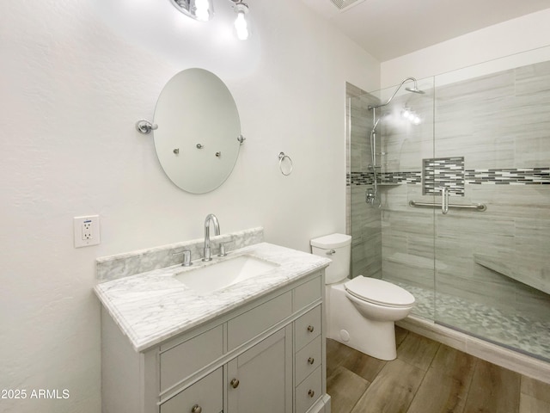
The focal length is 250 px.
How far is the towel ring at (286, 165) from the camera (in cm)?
177.5
